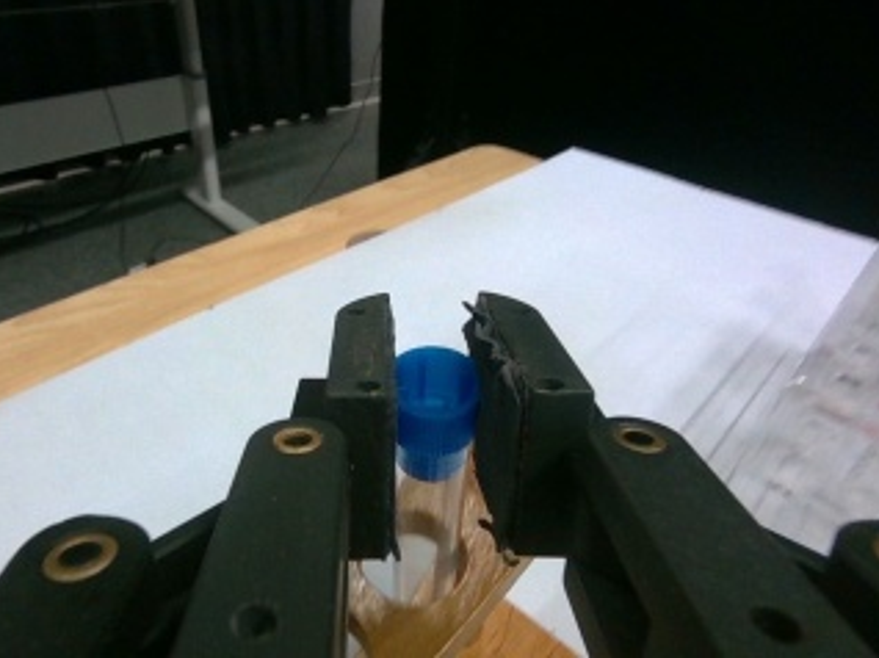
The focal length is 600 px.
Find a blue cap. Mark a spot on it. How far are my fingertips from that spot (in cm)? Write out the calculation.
Where the fingertips would meet: at (426, 367), depth ≈ 11.4 cm
Blue cap: at (435, 369), depth ≈ 9.2 cm
Forward = object depth − fingertip depth = 9.2 − 11.4 = -2.2 cm
Right of the fingertips ≈ 0.0 cm
Down from the fingertips ≈ -0.1 cm
Straight-line distance = √(forward² + right² + down²) = √((-2.2)² + 0.0² + (-0.1)²) = 2.2 cm
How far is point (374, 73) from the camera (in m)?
2.654
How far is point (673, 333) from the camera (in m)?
0.339
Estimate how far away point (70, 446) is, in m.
0.258
